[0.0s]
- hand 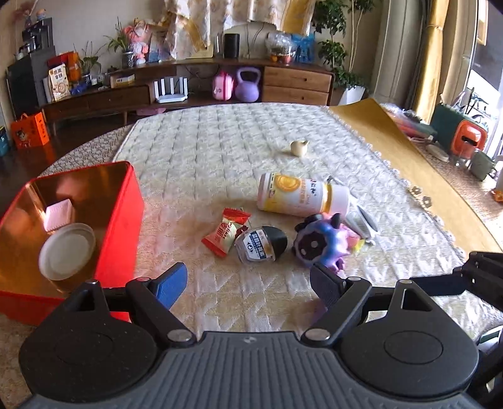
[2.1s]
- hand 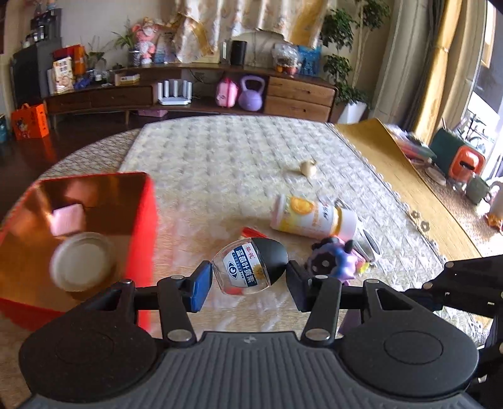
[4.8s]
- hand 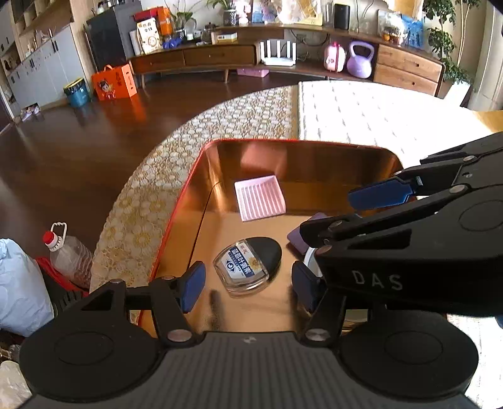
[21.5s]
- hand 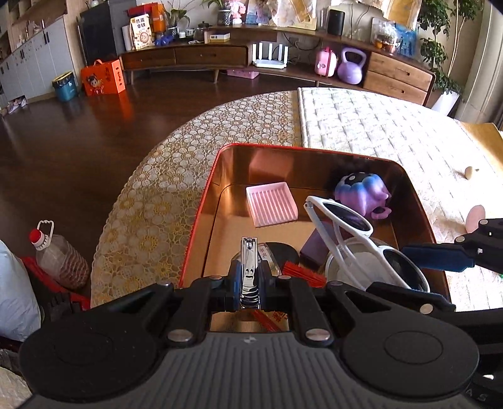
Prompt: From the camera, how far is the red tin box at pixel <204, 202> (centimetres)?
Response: 16.9 centimetres.

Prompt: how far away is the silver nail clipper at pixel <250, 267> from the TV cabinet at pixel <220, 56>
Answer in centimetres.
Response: 175.8 centimetres.

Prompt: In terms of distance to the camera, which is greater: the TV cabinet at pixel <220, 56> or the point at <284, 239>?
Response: The TV cabinet at pixel <220, 56>.

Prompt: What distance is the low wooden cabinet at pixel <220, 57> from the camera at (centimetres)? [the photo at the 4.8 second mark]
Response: 147.5 centimetres.

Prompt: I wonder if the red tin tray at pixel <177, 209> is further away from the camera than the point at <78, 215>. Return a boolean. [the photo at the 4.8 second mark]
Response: False

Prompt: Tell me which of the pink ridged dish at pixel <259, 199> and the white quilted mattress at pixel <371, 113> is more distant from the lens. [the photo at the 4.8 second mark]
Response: The white quilted mattress.

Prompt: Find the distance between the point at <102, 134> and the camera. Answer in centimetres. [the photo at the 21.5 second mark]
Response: 126.0 centimetres.

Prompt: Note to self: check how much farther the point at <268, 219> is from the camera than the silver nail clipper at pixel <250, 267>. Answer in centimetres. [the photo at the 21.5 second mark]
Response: 7.6 centimetres.

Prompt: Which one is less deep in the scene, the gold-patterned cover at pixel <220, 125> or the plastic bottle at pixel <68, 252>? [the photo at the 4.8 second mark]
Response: The gold-patterned cover.

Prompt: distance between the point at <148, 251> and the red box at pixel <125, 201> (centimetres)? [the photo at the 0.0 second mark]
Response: 5.9 centimetres.

